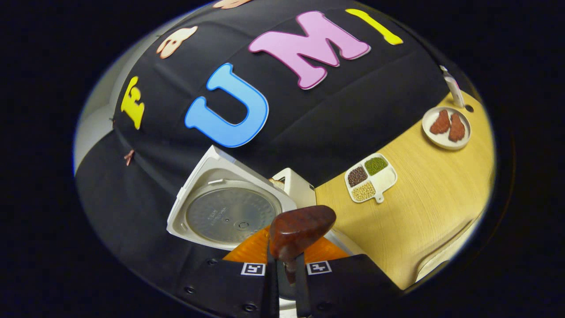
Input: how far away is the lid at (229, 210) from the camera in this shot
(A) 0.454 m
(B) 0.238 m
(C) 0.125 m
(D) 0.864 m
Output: (B) 0.238 m
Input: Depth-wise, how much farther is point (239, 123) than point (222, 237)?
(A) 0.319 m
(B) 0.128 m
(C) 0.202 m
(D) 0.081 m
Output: (C) 0.202 m
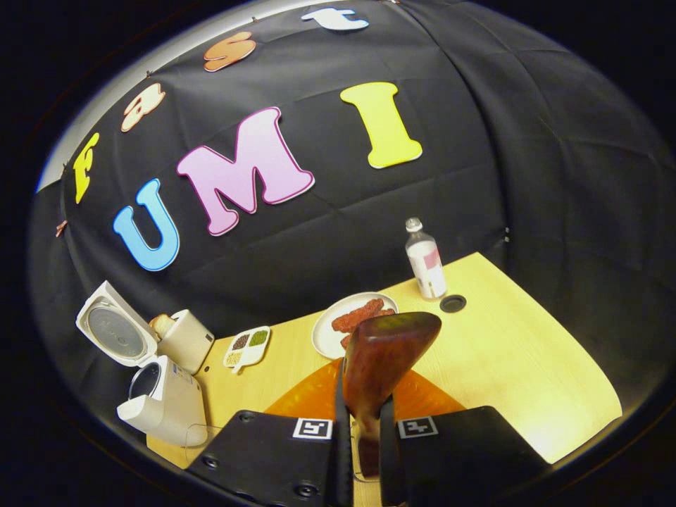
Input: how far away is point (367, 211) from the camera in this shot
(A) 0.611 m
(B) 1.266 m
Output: (A) 0.611 m
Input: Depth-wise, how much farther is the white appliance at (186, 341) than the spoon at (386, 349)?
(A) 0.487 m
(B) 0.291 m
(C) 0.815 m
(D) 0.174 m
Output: (A) 0.487 m
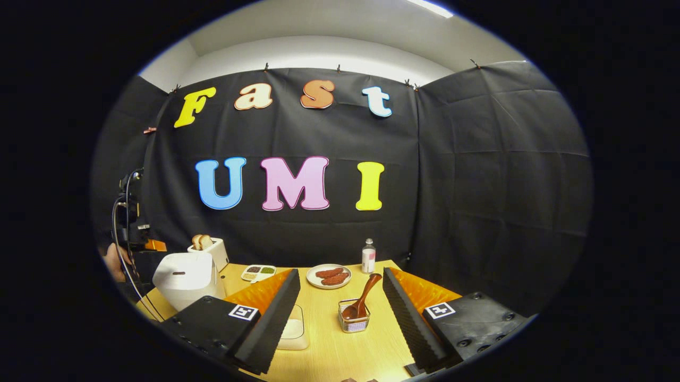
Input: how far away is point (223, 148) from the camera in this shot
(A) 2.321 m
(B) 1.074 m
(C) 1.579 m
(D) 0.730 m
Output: (D) 0.730 m
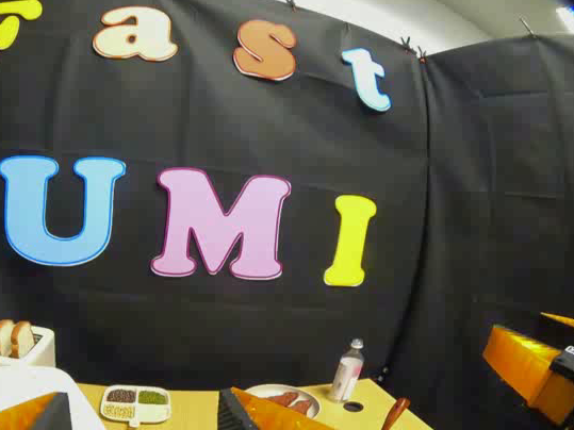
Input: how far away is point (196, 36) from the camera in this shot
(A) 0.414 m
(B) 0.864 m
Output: (B) 0.864 m
